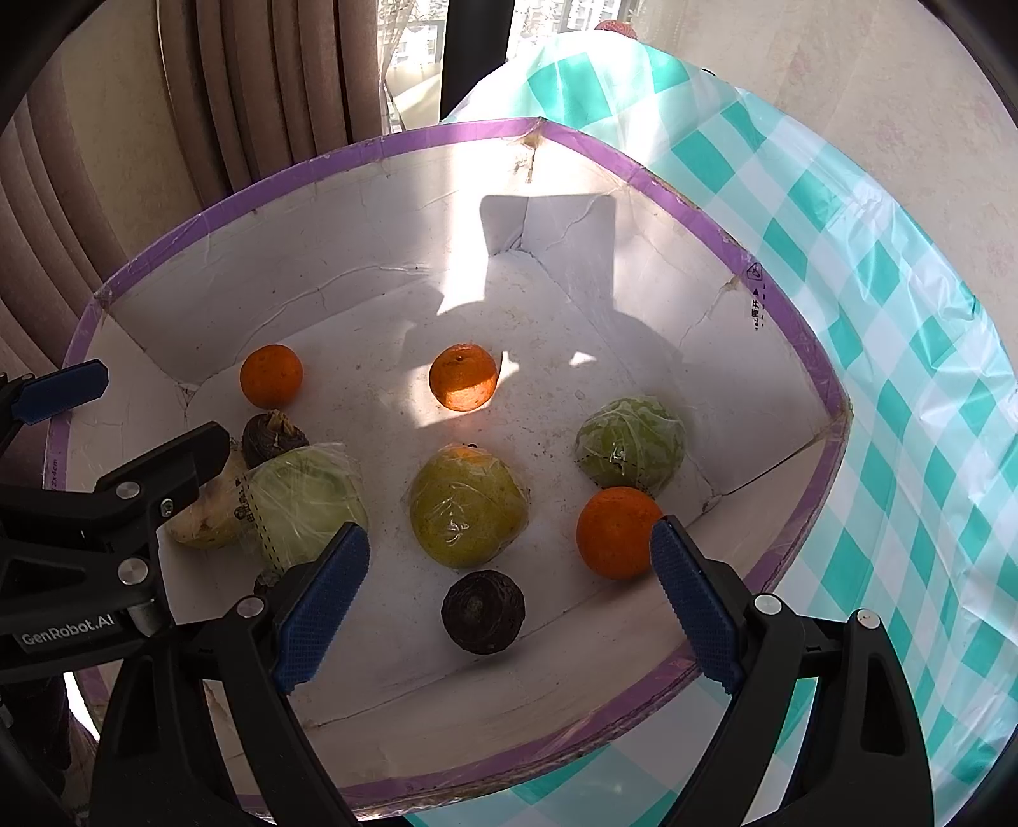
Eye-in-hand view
Prompt: narrower than 100 mm, the yellow-green fruit near [468, 506]?
[a] No [b] Yes
Response: [b] Yes

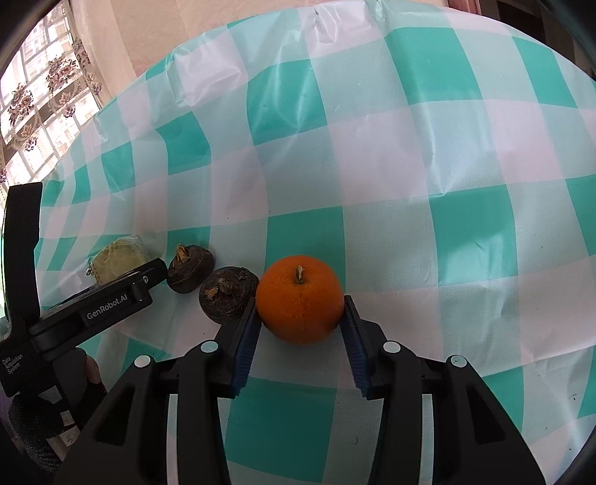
Prompt: narrower than 80 mm, the orange near [298, 292]?
[a] No [b] Yes
Response: [b] Yes

